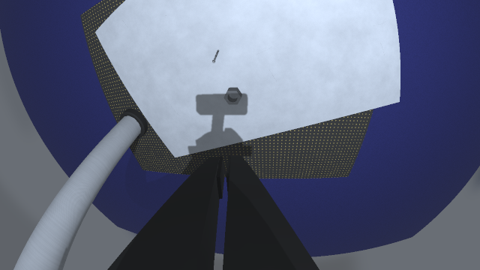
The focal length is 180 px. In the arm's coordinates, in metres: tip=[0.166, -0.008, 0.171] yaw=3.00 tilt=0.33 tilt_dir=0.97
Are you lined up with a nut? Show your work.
Nut: at (232, 100)
Spot straight below the gripper: (252, 64)
Offset right in the image ≈ -0.040 m
Offset up in the image ≈ -0.077 m
Image right, in the arm's axes = (cos(yaw), sin(yaw)) = (cos(3.00), sin(3.00)) = (-0.990, 0.141)
Image up, in the arm's axes = (-sin(yaw), cos(yaw)) = (-0.141, -0.990)
Move = offset right × image right + offset up × image up = -0.040 × (-0.990, 0.141) + (-0.077) × (-0.141, -0.990) = (0.050, 0.071) m
Goal = tip + move = (0.166, -0.008) + (0.050, 0.071) = (0.216, 0.063) m
Distance to move = √(0.050² + 0.071²) = 0.087 m
Lined up (within 0.02 m)? 0.087 ≥ 0.02, so no
